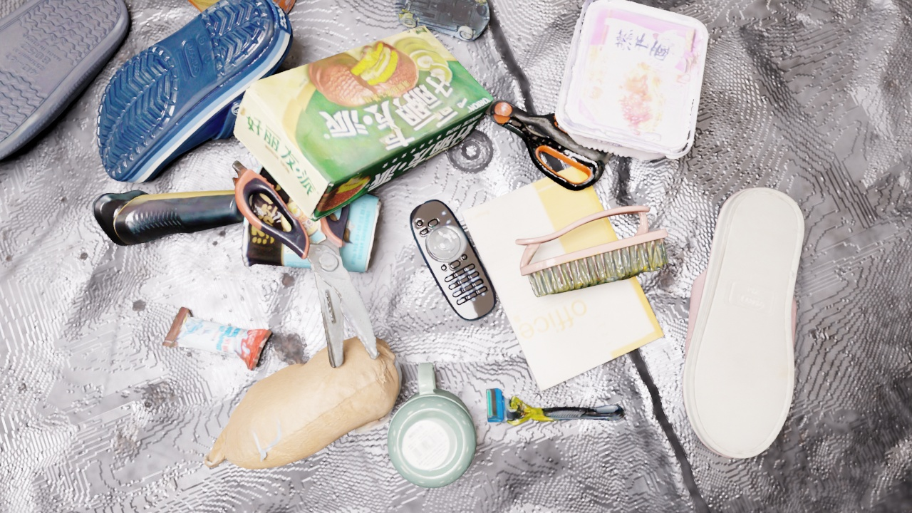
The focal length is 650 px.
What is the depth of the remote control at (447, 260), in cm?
68.7
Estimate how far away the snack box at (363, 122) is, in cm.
62.6
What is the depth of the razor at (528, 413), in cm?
66.8
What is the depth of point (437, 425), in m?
0.58
